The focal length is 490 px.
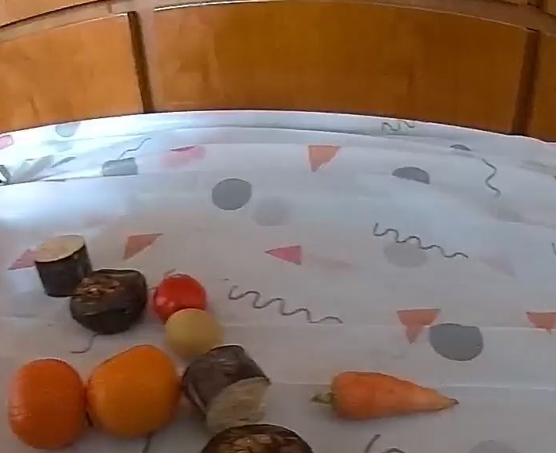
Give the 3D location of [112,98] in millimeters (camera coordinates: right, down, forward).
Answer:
(-176, -149, 506)

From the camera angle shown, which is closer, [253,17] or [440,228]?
[440,228]

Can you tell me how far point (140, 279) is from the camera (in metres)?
0.263

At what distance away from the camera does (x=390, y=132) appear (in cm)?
47.0

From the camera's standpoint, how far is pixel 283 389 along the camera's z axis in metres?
0.218

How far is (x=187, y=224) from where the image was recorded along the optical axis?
350mm

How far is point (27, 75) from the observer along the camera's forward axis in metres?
0.493

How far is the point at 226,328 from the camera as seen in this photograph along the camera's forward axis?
257 mm

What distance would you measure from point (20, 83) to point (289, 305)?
0.435 m

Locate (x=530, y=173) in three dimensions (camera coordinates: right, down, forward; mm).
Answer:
(201, -55, 359)

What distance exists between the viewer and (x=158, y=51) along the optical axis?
18.85 inches

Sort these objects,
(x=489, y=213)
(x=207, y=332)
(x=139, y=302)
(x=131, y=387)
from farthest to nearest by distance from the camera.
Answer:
(x=489, y=213), (x=139, y=302), (x=207, y=332), (x=131, y=387)

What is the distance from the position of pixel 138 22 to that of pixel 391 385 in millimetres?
437

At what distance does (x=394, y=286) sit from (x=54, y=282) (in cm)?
20.7

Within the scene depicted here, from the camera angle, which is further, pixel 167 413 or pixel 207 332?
pixel 207 332

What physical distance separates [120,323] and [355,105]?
0.337m

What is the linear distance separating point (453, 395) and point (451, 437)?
0.084ft

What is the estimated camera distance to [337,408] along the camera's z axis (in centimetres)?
19.7

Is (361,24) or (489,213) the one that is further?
(361,24)

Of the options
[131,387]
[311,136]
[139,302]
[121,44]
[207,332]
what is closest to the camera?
[131,387]

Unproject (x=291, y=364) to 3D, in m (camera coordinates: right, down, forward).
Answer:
(0.007, 0.067, 0.232)

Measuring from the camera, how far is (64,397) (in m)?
0.179

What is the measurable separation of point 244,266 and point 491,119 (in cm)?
32.7
